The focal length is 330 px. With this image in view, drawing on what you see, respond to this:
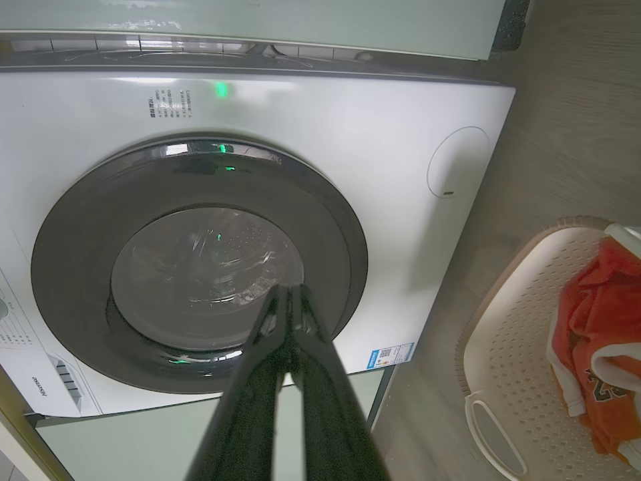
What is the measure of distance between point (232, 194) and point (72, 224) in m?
0.202

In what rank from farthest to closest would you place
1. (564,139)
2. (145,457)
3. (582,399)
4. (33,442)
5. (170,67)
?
(145,457)
(33,442)
(564,139)
(582,399)
(170,67)

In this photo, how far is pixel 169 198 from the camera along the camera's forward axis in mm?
401

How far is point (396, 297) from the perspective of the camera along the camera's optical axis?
2.080 ft

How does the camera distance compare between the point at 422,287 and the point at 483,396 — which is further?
the point at 422,287

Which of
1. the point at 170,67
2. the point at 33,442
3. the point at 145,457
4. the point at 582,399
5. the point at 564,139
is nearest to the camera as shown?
the point at 170,67

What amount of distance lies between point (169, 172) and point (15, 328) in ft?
1.283

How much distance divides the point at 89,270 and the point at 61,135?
0.577ft

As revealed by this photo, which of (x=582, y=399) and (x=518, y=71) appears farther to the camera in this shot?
(x=518, y=71)

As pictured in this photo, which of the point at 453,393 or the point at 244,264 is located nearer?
the point at 244,264

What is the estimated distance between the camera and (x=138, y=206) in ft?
1.295

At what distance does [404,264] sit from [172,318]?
0.406m

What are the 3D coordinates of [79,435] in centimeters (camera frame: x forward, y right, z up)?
(63.6, -50.9, -41.6)

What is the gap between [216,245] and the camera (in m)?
0.494

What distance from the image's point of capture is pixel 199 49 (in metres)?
0.365

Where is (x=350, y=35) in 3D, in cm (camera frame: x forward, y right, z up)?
(40.1, 3.6, 25.0)

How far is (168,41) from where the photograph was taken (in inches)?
13.88

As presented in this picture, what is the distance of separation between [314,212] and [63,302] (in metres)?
0.373

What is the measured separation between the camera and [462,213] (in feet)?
1.872

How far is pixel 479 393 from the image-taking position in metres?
0.458

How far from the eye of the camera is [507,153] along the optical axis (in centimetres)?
58.7

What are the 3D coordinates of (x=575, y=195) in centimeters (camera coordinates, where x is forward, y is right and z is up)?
(48.5, 35.3, 6.3)

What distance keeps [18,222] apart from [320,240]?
1.346ft
